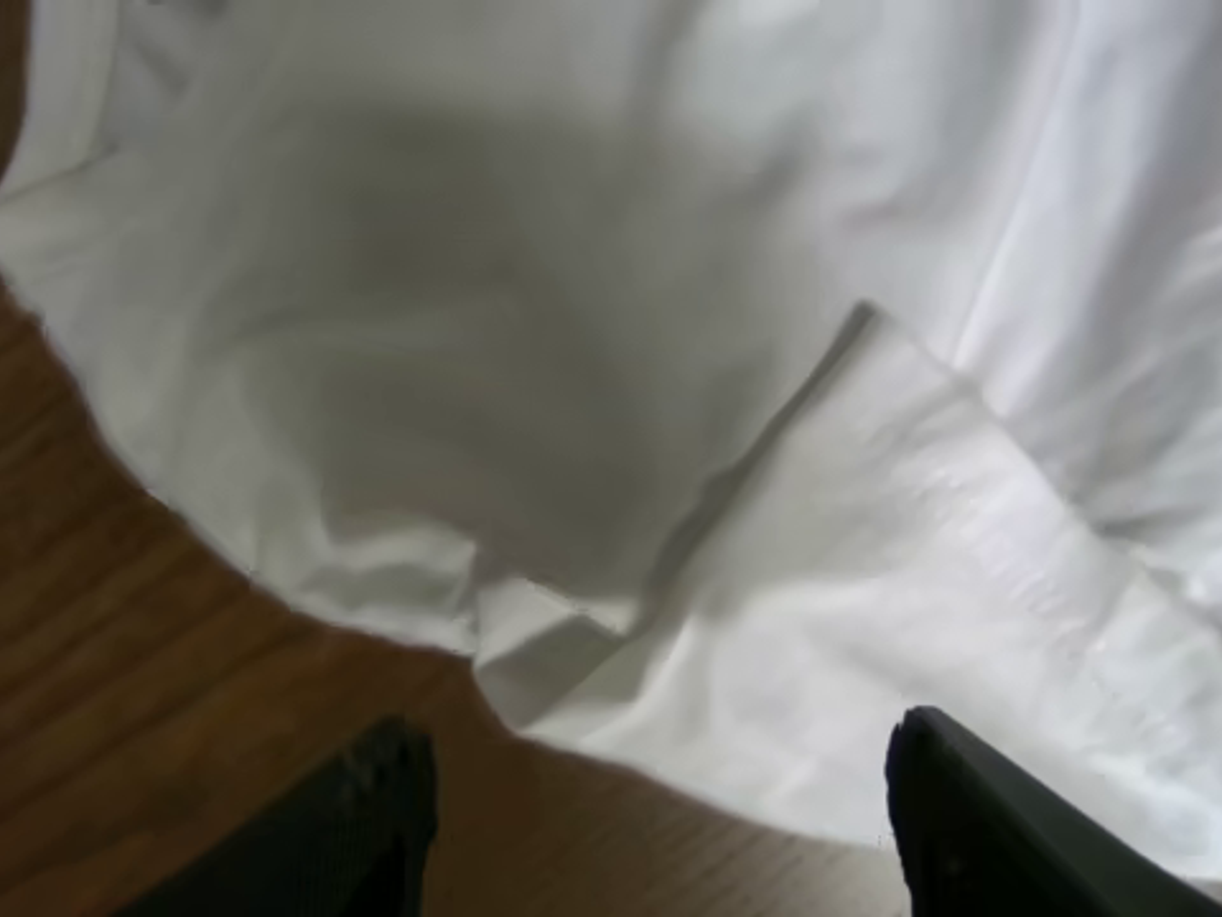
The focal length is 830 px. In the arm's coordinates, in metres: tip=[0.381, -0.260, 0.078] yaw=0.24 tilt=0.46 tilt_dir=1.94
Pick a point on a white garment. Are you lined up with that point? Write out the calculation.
White garment: at (467, 250)
Going straight down, the gripper lands at: (682, 615)
Gap right in the image ≈ -0.047 m
Gap up in the image ≈ 0.080 m
Image right, in the arm's axes = (cos(yaw), sin(yaw)) = (cos(0.24), sin(0.24)) = (0.971, 0.238)
Image up, in the arm's axes = (-sin(yaw), cos(yaw)) = (-0.238, 0.971)
Move = gap right × image right + gap up × image up = -0.047 × (0.971, 0.238) + 0.080 × (-0.238, 0.971) = (-0.065, 0.066) m
Target = tip + move = (0.381, -0.260) + (-0.065, 0.066) = (0.316, -0.194) m
Distance to move = √((-0.065)² + 0.066²) = 0.093 m
Lined up (within 0.02 m)? 0.093 ≥ 0.02, so no
